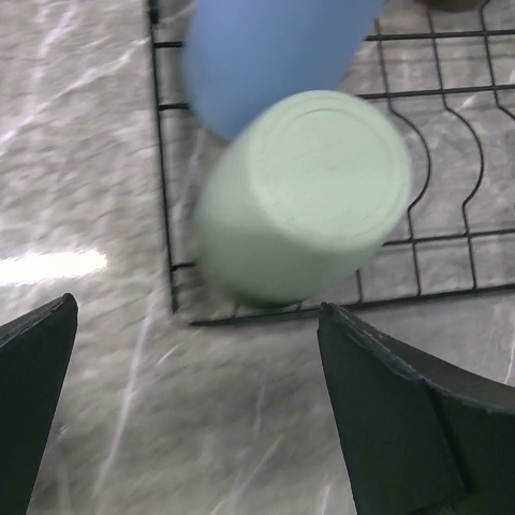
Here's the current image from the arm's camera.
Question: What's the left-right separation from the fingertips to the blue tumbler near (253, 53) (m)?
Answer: The TCP must translate sideways to align with the blue tumbler near (253, 53), by 0.021 m to the right.

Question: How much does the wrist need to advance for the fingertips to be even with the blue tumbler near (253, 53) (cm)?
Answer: For the fingertips to be even with the blue tumbler near (253, 53), the arm must advance 8.7 cm.

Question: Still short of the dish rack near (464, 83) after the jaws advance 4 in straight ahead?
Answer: yes

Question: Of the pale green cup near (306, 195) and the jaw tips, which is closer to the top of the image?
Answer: The pale green cup near (306, 195) is nearer the top of the image than the jaw tips.

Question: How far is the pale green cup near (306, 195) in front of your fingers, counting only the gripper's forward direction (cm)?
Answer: Ignoring sideways offset, the pale green cup near (306, 195) is ahead of the fingertips along the gripper's pointing direction by 1.3 cm.

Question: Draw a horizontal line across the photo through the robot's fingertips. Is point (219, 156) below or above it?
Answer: Point (219, 156) appears above the robot's fingertips in the photo.

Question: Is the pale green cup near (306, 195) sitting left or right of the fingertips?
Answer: Compared with the jaws, the pale green cup near (306, 195) is off to the right.

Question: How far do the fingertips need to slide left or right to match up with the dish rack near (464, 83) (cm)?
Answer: To line the gripper up with the dish rack near (464, 83), it needs to move 17.5 cm to the right.

